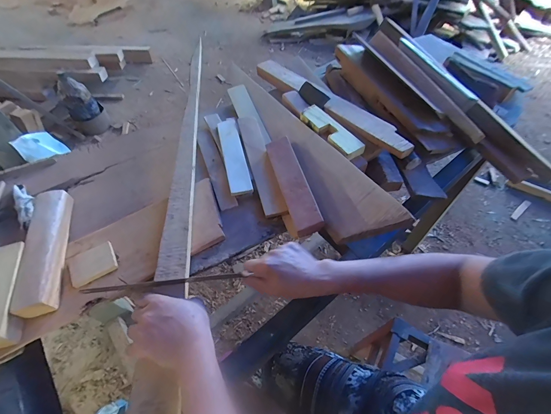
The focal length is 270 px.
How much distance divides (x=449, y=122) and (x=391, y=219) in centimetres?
32.4

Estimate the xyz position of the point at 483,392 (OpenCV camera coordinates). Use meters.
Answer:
(0.177, 0.158, 0.230)

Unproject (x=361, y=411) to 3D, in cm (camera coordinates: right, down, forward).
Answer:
(14.4, 34.1, 45.7)

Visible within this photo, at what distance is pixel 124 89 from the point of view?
6.638ft

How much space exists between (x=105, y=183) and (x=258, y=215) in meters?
0.341

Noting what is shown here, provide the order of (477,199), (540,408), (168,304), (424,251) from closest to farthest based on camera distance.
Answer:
(540,408) → (168,304) → (424,251) → (477,199)

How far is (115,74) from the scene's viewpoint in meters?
2.108

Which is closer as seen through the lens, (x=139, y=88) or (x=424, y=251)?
(x=424, y=251)

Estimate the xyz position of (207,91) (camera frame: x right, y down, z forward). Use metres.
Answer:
(-0.497, -0.855, 2.049)

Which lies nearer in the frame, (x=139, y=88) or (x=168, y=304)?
(x=168, y=304)

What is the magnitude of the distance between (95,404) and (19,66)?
6.773 feet

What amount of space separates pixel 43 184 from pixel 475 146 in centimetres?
93.6

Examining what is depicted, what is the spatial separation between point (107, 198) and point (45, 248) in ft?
0.481

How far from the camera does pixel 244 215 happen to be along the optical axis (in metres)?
0.526

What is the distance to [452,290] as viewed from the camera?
0.376 meters

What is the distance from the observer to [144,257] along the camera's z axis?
47.3 cm

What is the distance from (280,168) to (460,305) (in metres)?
0.366

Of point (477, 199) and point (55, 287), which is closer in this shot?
point (55, 287)

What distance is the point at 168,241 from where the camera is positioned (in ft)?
1.507

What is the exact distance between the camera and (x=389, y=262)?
0.399 metres

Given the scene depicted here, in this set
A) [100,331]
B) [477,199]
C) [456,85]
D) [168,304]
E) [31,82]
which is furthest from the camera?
[31,82]

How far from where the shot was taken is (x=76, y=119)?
5.449 feet

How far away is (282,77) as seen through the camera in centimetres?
75.6
